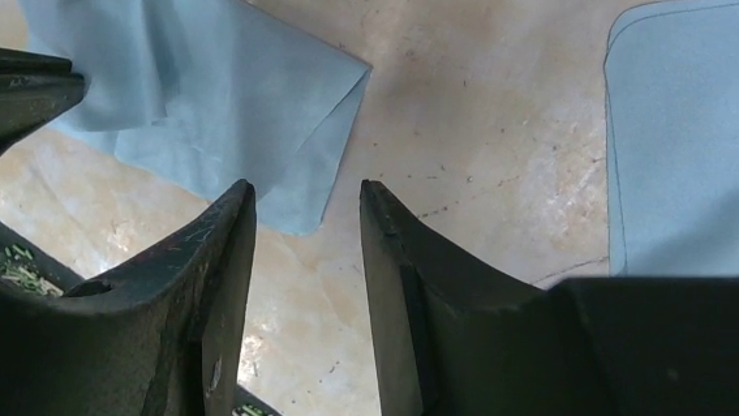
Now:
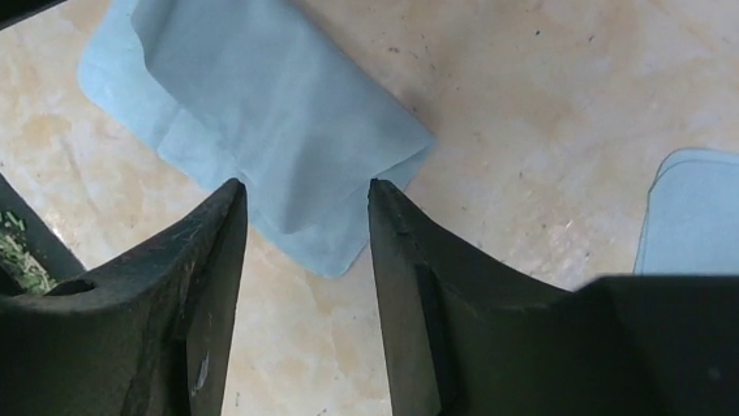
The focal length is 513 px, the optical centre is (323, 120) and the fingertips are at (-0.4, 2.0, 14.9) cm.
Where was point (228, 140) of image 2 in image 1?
[190, 134]
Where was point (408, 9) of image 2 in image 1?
out of view
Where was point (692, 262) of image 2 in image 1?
[667, 127]
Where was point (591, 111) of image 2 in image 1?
out of view
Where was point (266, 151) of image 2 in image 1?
[222, 130]
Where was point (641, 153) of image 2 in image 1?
[586, 25]
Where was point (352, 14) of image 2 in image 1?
out of view
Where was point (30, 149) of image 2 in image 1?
[6, 183]
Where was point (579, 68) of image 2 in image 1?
out of view
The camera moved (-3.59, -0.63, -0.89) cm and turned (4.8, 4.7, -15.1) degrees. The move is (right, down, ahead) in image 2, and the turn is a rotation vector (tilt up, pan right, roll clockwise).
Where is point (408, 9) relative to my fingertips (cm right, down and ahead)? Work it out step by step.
Match in image 1: out of view, so can't triangulate
Depth ≈ 18.1 cm
Right of the camera = (x - centre x) × depth / focal length = (408 - 323) × 18.1 / 513 = 3.0 cm
Down from the camera = (y - centre y) × depth / focal length = (9 - 120) × 18.1 / 513 = -3.9 cm
From the fingertips = (right, down, depth) - fingertips = (3.0, -3.9, 18.1) - (-0.4, 2.0, 14.9) = (3.4, -5.9, 3.2) cm
If I closed now, would that point be between the fingertips? no
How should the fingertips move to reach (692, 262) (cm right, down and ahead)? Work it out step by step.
Match in image 1: (667, 127)
Lens distortion: small
Without the rotation = (667, 127) rotated by (-4.8, -4.7, 15.1) degrees = (595, 249)
Parallax in x = 595 - 692 = -97 px
Pixels from centre = 595 - 323 = 272 px
Depth = (focal length × move right - pixels from centre × move ahead) / parallax = (513 × (-3.59) - 272 × (-0.89)) / (-97) = (-1841.67 - (-242.08)) / (-97) = -1599.59 / (-97) = 16.5 cm
Right of the camera ≈ 12.1 cm
Down from the camera ≈ 4.7 cm
From the fingertips = (right, down, depth) - fingertips = (12.1, 4.7, 16.5) - (-0.4, 2.0, 14.9) = (12.5, 2.7, 1.6) cm
If I closed now, would that point be between the fingertips? no
